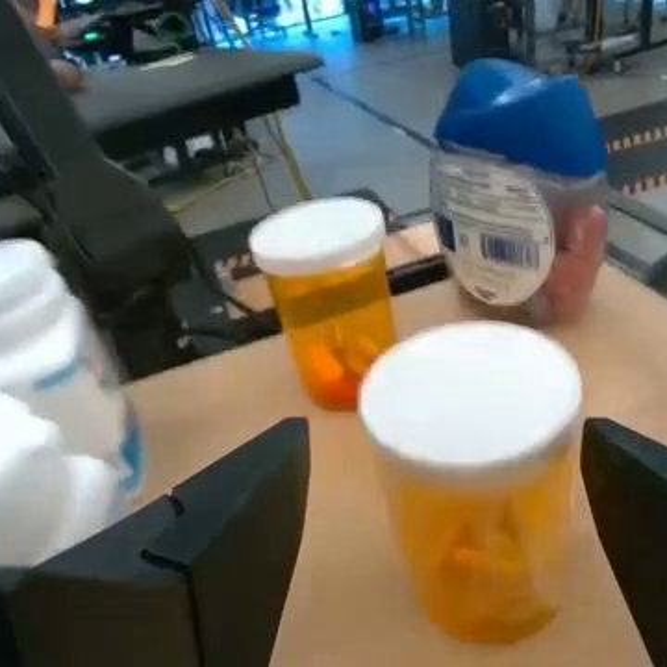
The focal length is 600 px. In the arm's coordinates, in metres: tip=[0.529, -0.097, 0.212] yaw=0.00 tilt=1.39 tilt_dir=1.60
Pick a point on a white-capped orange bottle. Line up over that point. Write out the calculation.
White-capped orange bottle: pixel (469, 484)
Going straight down, the gripper lands at: (460, 491)
Offset right in the image ≈ 0.002 m
Offset up in the image ≈ 0.000 m
Image right, in the arm's axes = (cos(yaw), sin(yaw)) = (cos(0.00), sin(0.00)) = (1.000, 0.000)
Image up, in the arm's axes = (-sin(yaw), cos(yaw)) = (0.000, 1.000)
Move = offset right × image right + offset up × image up = 0.002 × (1.000, 0.000) + 0.000 × (0.000, 1.000) = (0.002, 0.000) m
New position = tip + move = (0.529, -0.097) + (0.002, 0.000) = (0.531, -0.097) m
Length of the move = √(0.002² + 0.000²) = 0.002 m
Lined up already (within 0.02 m)? 0.002 < 0.02, so yes
